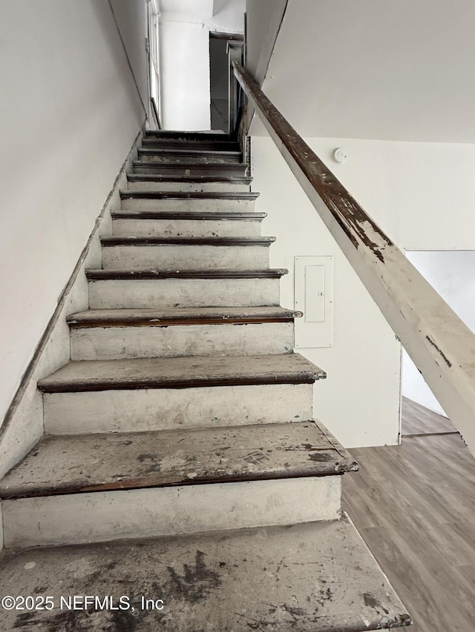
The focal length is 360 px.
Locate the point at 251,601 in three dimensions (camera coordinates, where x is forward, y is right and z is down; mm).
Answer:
(679, 27, 536)

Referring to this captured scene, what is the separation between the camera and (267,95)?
220 centimetres

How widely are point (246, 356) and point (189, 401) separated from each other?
0.31 meters

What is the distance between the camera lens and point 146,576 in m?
0.74

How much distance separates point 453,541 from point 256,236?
2.03 meters

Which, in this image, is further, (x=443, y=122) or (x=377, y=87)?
(x=443, y=122)

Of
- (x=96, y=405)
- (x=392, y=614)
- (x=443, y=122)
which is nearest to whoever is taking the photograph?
(x=392, y=614)

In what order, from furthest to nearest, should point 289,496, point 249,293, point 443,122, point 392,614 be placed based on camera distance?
point 443,122
point 249,293
point 289,496
point 392,614

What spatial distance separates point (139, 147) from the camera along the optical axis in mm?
3107

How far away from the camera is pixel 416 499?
8.02 ft

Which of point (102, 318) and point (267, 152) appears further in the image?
point (267, 152)

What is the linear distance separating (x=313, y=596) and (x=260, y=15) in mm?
2730

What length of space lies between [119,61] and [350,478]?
11.0 ft

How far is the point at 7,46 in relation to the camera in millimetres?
917

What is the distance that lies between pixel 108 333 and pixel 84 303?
288 millimetres

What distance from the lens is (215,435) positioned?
1.05 metres

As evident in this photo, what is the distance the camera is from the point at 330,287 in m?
3.02

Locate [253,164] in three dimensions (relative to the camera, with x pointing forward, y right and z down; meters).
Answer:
(2.91, 0.13, -1.22)

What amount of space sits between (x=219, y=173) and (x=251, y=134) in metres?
0.40

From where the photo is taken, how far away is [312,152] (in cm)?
110

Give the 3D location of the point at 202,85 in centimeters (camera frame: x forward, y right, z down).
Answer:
(569, -55, -363)

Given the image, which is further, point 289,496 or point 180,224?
point 180,224

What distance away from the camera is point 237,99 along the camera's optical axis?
366cm
